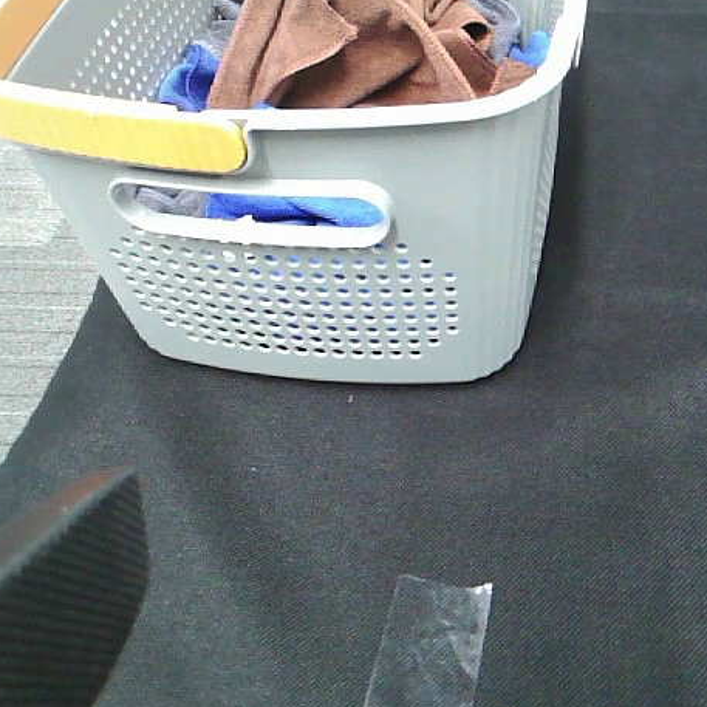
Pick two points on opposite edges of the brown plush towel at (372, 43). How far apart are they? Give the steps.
Real size ≈ 18.2 cm
Opposite edges: (225, 46), (495, 42)
Apparent size = √((495 − 225)² + (46 − 42)²) = 270 px
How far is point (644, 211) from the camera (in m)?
0.513
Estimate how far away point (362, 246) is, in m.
0.323
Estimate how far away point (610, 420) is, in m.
0.410
